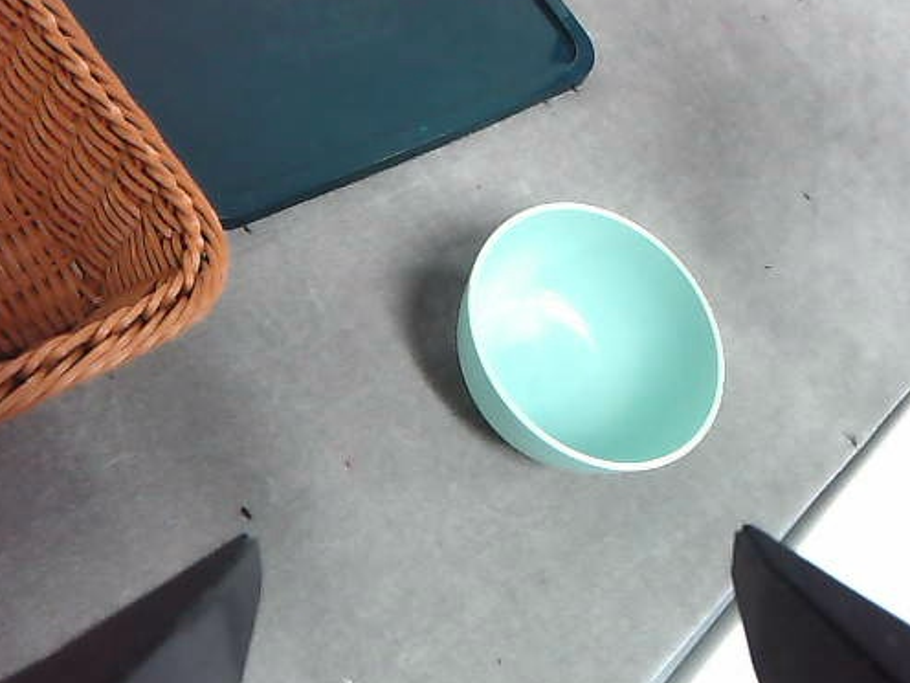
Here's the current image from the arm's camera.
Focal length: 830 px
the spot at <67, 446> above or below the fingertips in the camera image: above
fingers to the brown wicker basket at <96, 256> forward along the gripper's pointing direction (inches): 7.6
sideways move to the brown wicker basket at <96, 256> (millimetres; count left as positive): 148
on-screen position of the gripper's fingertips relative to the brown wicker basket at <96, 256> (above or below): below
